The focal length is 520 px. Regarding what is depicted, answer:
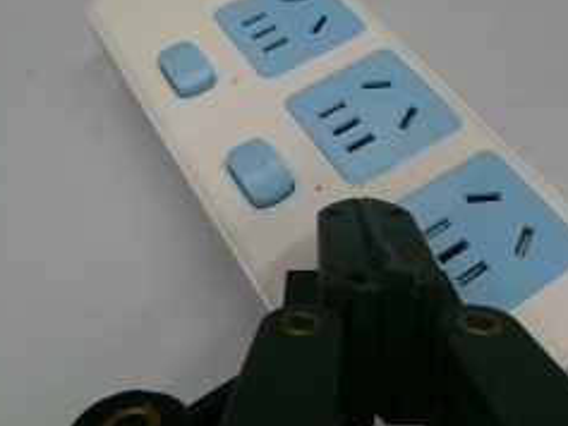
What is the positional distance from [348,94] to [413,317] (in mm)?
77

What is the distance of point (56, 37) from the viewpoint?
0.680 ft

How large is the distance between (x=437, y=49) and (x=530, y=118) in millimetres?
41

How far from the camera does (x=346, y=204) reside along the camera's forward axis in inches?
4.11

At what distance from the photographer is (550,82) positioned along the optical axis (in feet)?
0.55

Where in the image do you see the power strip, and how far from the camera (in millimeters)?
(343, 135), 131 millimeters

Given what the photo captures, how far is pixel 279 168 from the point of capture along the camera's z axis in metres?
0.13

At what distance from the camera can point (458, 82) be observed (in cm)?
17.2

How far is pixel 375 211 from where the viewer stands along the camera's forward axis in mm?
96

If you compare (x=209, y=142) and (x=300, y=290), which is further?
(x=209, y=142)

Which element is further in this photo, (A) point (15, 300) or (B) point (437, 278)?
(A) point (15, 300)

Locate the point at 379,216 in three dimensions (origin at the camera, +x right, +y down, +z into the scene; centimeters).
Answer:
(1.8, 0.1, 9.5)

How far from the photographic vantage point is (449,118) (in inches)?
5.14

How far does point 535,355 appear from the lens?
2.53 inches

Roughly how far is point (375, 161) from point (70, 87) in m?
0.12

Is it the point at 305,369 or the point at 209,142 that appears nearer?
the point at 305,369

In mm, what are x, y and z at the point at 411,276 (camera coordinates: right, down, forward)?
(19, 10, 77)

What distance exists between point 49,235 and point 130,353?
0.157ft
